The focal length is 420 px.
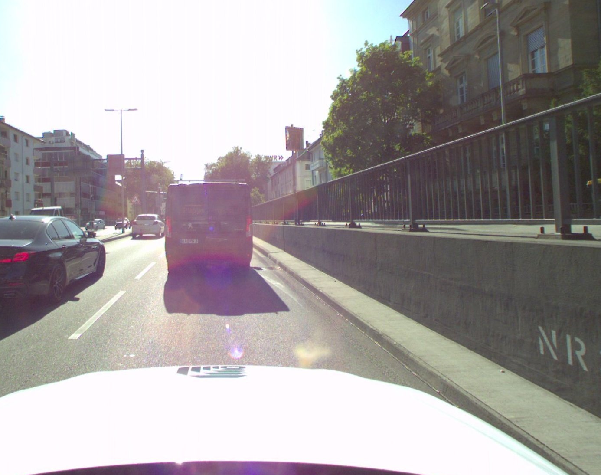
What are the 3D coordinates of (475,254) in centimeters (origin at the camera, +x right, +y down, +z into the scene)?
(151, 14, 428)

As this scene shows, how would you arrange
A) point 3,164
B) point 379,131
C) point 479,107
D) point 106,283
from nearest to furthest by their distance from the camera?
point 106,283 < point 479,107 < point 379,131 < point 3,164

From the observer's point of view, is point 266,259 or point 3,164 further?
point 3,164

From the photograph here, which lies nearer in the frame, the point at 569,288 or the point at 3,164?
the point at 569,288

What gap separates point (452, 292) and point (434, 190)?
145 centimetres

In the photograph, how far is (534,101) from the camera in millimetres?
20507

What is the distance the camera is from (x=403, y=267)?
5714mm

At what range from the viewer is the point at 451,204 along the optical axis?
5.27m

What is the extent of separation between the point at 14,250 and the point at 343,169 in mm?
33719

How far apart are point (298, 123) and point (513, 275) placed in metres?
9.65

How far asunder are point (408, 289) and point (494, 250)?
171cm

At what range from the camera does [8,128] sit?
4973cm

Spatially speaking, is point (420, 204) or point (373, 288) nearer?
point (420, 204)

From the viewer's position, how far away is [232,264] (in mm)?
9394

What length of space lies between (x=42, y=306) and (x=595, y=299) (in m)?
6.29

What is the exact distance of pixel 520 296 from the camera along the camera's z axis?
149 inches

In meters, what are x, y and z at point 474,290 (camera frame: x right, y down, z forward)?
(1.53, 0.47, 4.39)

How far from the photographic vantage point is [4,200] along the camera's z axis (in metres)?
45.3

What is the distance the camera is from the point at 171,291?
7.68 metres

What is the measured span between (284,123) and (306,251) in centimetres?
406

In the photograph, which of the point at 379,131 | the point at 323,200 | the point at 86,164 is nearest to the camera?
the point at 323,200

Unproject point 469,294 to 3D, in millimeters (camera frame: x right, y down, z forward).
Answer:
(1511, 507, 4446)

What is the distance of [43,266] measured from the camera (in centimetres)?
568
